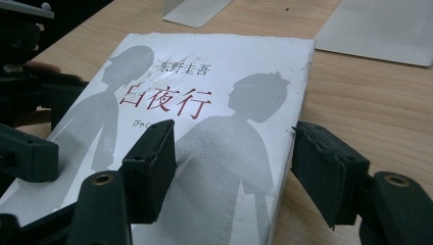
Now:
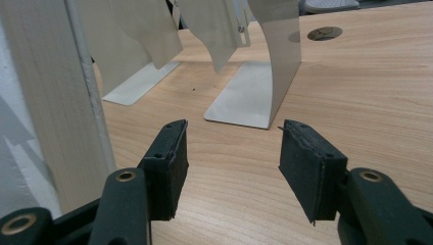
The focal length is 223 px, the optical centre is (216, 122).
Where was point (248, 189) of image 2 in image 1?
[406, 151]
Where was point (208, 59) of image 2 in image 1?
out of view
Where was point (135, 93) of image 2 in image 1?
[203, 13]
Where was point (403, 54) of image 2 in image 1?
out of view
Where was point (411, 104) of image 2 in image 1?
out of view
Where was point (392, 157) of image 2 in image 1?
out of view
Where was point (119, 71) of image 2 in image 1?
out of view
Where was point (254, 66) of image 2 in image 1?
out of view
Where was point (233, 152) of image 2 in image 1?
[369, 97]
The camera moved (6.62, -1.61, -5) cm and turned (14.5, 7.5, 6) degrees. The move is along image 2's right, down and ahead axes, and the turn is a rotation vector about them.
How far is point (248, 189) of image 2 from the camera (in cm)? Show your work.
In image 1: (406, 151)
Lens distortion: small
Without the rotation = (406, 151) rotated by (-14.5, -7.5, -6) degrees = (373, 187)
Disparity in x = 373 - 248 = 125 px
Pixels from centre = 373 - 216 = 157 px
Depth = (focal length · move right - pixels from centre · move ahead) / disparity = (223 · 6.62 - 157 · (-5)) / 125 = (1476.26 - (-785)) / 125 = 2261.26 / 125 = 18.1 cm
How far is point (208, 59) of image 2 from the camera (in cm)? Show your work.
In image 1: out of view, so can't triangulate
Estimated depth ≈ 38.6 cm
